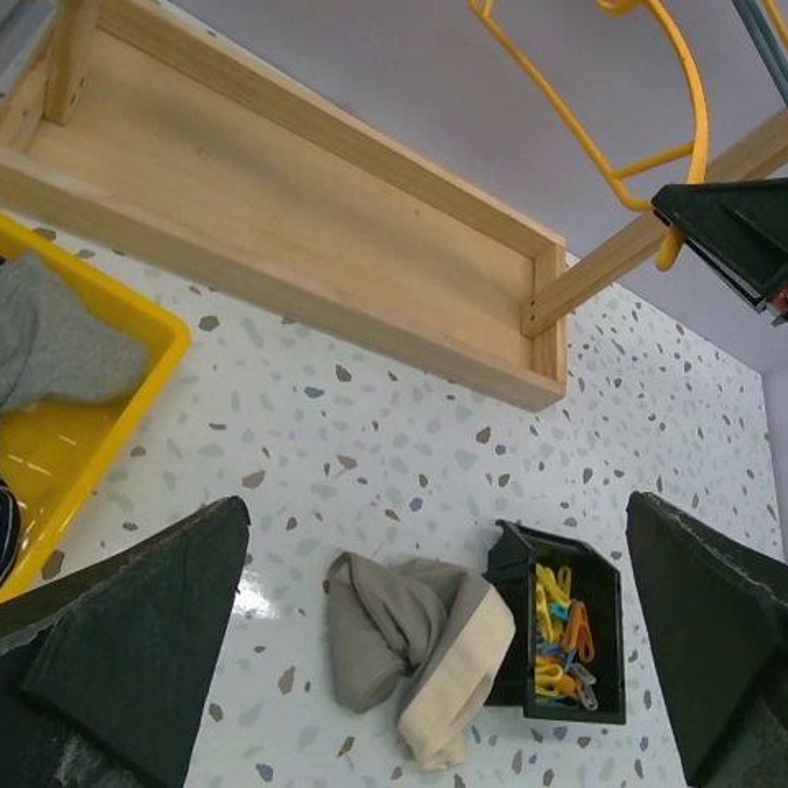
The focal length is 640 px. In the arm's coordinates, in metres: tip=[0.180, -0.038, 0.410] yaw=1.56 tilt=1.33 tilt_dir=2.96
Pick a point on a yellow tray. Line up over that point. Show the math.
Yellow tray: pixel (56, 448)
Spot straight below the gripper: (132, 634)
Error right in the picture ≈ -0.074 m
Error up in the picture ≈ 0.122 m
Picture right, in the arm's axes = (cos(yaw), sin(yaw)) = (cos(1.56), sin(1.56)) = (0.011, 1.000)
Picture up, in the arm's axes = (-sin(yaw), cos(yaw)) = (-1.000, 0.011)
Move = error right * picture right + error up * picture up = -0.074 * (0.011, 1.000) + 0.122 * (-1.000, 0.011) = (-0.123, -0.073) m
New position = tip + move = (0.180, -0.038) + (-0.123, -0.073) = (0.057, -0.111) m
Length of the move = sqrt((-0.123)^2 + (-0.073)^2) = 0.143 m
Lined up to begin with (within 0.02 m)? 0.143 >= 0.02, so no
